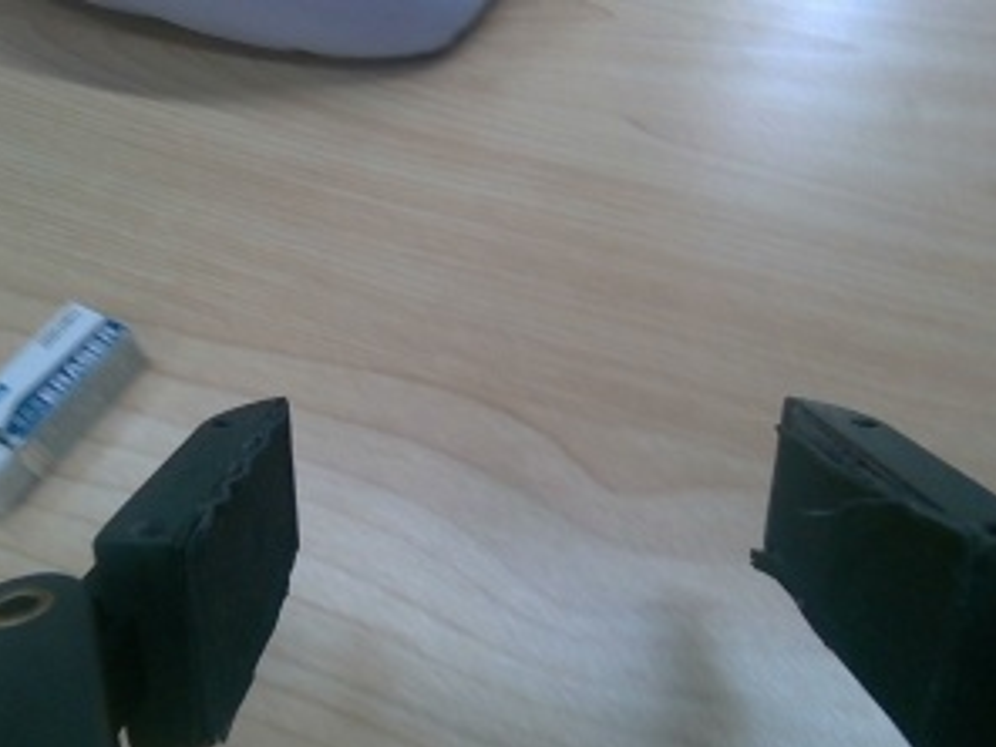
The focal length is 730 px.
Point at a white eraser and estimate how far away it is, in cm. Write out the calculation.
Location: (21, 418)
Endpoints: (4, 370), (73, 439)
Size in pixels = √((73 - 4)² + (439 - 370)²) = 98 px
Real size ≈ 2.0 cm
Depth = focal length × real size / size in pixels = 730 × 2.0 / 98 = 14.9 cm
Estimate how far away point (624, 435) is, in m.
0.147
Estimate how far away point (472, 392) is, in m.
0.154
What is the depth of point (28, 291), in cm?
17.6
